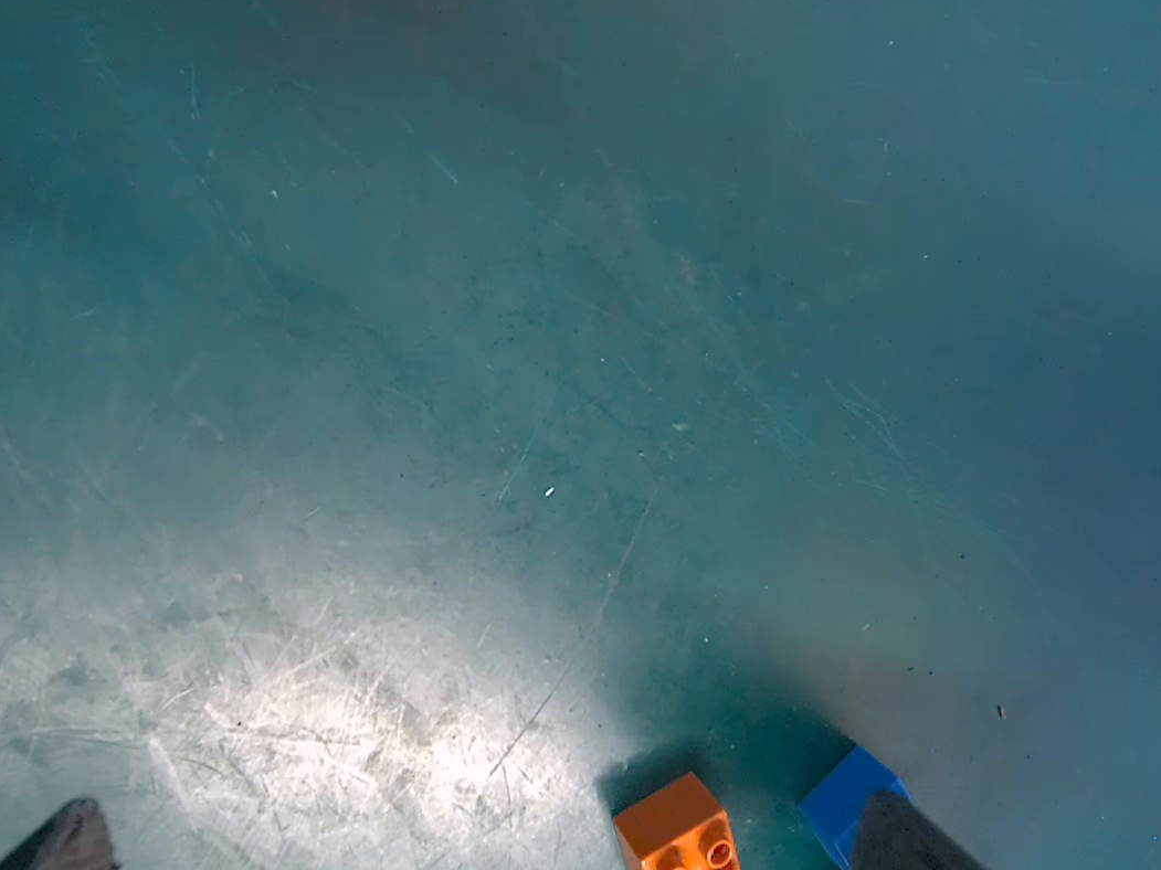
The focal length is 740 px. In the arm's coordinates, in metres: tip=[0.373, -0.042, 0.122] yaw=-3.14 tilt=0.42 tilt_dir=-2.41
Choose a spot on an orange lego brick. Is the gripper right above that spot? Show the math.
Orange lego brick: pixel (682, 867)
Going straight down, the gripper lands at: (352, 489)
Gap right in the picture ≈ 0.094 m
Gap up in the picture ≈ -0.118 m
Picture right, in the arm's axes = (cos(yaw), sin(yaw)) = (cos(-3.14), sin(-3.14)) = (-1.000, -0.002)
Picture up, in the arm's axes = (-sin(yaw), cos(yaw)) = (0.002, -1.000)
Move = gap right × picture right + gap up × picture up = 0.094 × (-1.000, -0.002) + (-0.118) × (0.002, -1.000) = (-0.094, 0.118) m
New position = tip + move = (0.373, -0.042) + (-0.094, 0.118) = (0.279, 0.076) m
Distance to move = √((-0.094)² + 0.118²) = 0.151 m
Lined up (within 0.02 m)? 0.151 ≥ 0.02, so no
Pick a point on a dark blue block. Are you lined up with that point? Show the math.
Dark blue block: pixel (836, 803)
Going straight down, the gripper lands at: (352, 489)
Gap right in the picture ≈ 0.163 m
Gap up in the picture ≈ -0.123 m
Picture right, in the arm's axes = (cos(yaw), sin(yaw)) = (cos(-3.14), sin(-3.14)) = (-1.000, -0.002)
Picture up, in the arm's axes = (-sin(yaw), cos(yaw)) = (0.002, -1.000)
Move = gap right × picture right + gap up × picture up = 0.163 × (-1.000, -0.002) + (-0.123) × (0.002, -1.000) = (-0.163, 0.123) m
New position = tip + move = (0.373, -0.042) + (-0.163, 0.123) = (0.210, 0.081) m
Distance to move = √((-0.163)² + 0.123²) = 0.204 m
Lined up (within 0.02 m)? 0.204 ≥ 0.02, so no
